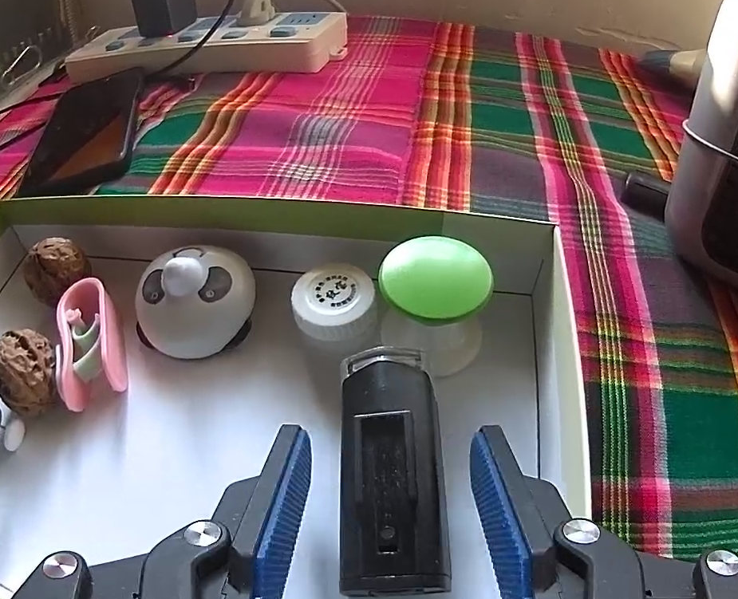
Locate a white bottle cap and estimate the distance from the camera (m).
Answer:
(332, 300), 0.150 m

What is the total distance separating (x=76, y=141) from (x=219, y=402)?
220 millimetres

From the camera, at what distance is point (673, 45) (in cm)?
36.1

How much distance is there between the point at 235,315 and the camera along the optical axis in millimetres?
157

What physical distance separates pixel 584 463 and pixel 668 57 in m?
0.363

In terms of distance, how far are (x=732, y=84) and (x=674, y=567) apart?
0.504 ft

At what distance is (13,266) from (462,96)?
27.3cm

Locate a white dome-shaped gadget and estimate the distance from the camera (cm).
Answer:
(196,301), 15.4 cm

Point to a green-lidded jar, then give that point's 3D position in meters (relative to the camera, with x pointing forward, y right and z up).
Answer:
[436,280], at (0.138, 0.019, 0.005)

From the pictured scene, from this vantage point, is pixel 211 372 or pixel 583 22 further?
pixel 583 22

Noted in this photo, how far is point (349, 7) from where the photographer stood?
1.383 ft

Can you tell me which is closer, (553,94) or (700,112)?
(700,112)

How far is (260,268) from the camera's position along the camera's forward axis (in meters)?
0.179

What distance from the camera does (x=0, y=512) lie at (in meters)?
0.119

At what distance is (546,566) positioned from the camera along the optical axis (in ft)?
0.225

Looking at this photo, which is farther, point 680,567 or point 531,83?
point 531,83

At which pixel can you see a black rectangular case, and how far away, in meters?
(394, 475), 0.111 meters

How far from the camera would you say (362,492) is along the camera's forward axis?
11.0 centimetres

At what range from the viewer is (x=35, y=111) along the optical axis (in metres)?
0.333

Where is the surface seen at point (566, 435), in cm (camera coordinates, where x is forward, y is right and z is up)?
(11.2, 4.9, -3.4)

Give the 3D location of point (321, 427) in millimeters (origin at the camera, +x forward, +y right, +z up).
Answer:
(143, -14, -38)
